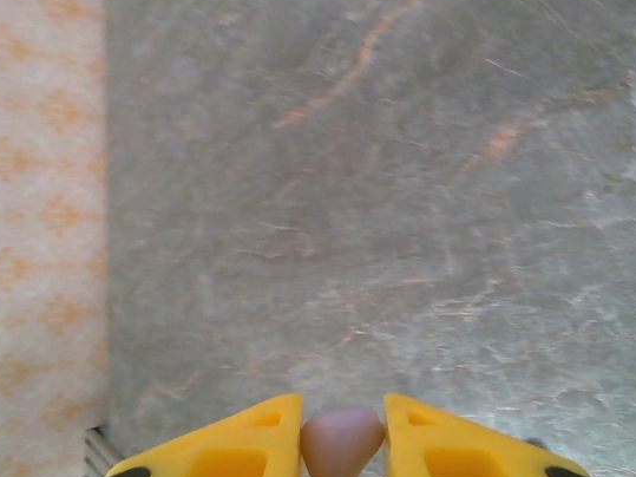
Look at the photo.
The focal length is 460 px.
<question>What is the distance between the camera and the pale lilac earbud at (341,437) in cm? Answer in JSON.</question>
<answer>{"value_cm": 8.3}</answer>
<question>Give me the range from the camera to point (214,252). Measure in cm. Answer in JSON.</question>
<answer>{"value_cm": 43.2}</answer>
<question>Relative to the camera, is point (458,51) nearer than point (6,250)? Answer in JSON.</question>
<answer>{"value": true}</answer>
